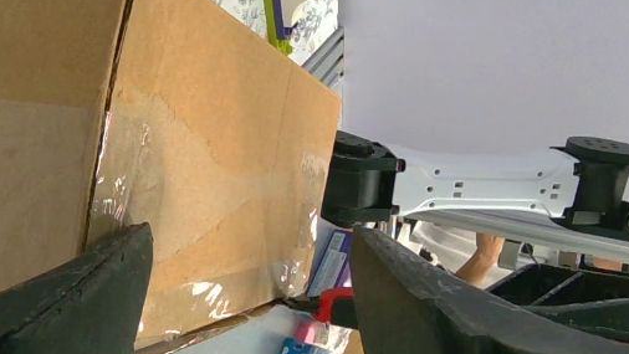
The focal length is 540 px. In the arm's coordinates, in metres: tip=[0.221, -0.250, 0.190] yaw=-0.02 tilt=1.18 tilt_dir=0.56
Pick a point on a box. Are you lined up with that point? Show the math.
Box: at (15, 102)
Spot straight below the gripper: (163, 219)
Gap right in the picture ≈ -0.024 m
Gap up in the picture ≈ 0.038 m
Picture right, in the arm's axes = (cos(yaw), sin(yaw)) = (cos(-0.02), sin(-0.02)) = (1.000, -0.020)
Picture up, in the arm's axes = (-sin(yaw), cos(yaw)) = (0.020, 1.000)
Move = gap right · picture right + gap up · picture up = -0.024 · (1.000, -0.020) + 0.038 · (0.020, 1.000) = (-0.023, 0.038) m
New position = tip + move = (0.221, -0.250) + (-0.023, 0.038) = (0.198, -0.212) m
Length of the move = √((-0.023)² + 0.038²) = 0.044 m
Lined up (within 0.02 m)? 0.044 ≥ 0.02, so no
